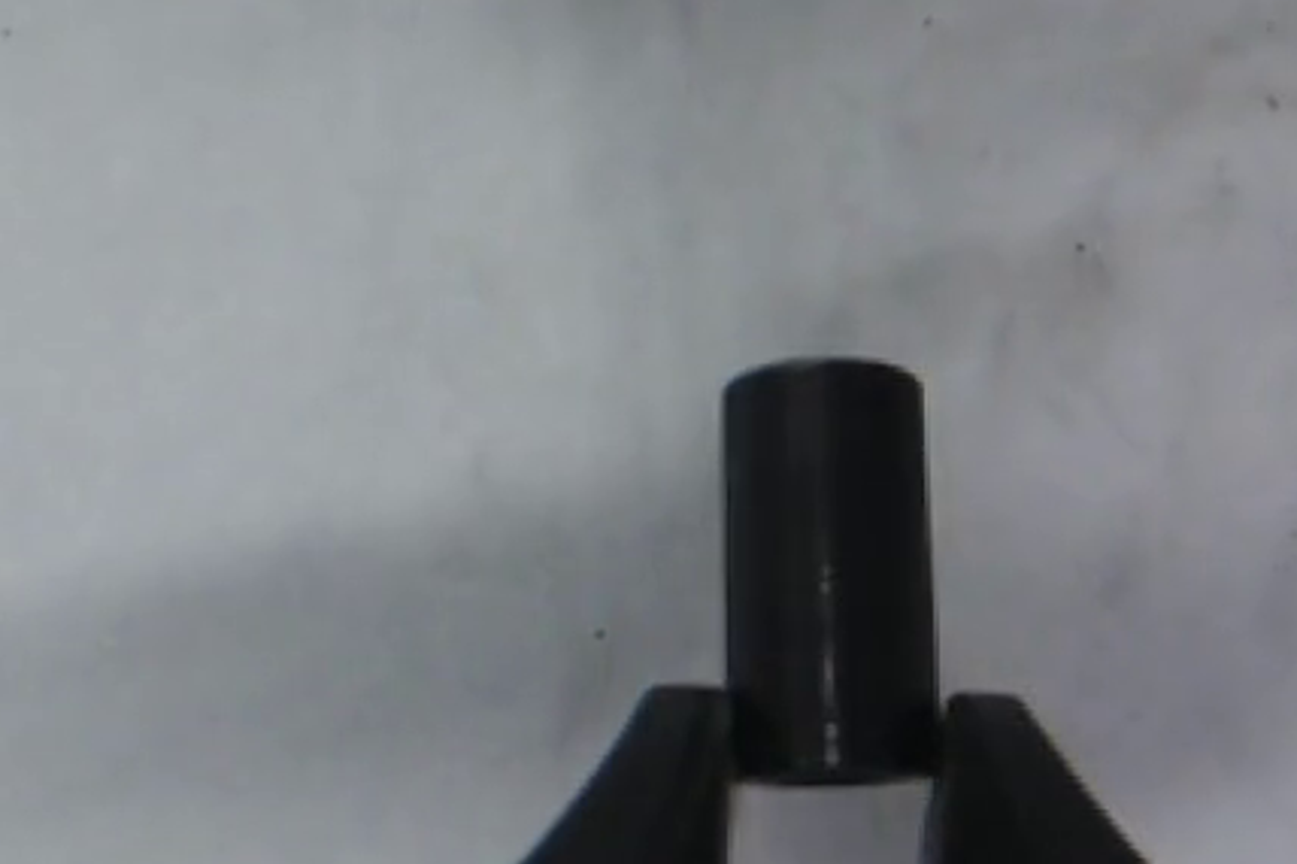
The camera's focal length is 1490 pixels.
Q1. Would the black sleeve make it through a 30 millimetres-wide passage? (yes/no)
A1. Yes.

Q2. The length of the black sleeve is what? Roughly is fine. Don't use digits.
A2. Thirty-three millimetres.

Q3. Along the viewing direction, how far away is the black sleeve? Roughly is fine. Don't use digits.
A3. One hundred sixteen millimetres.

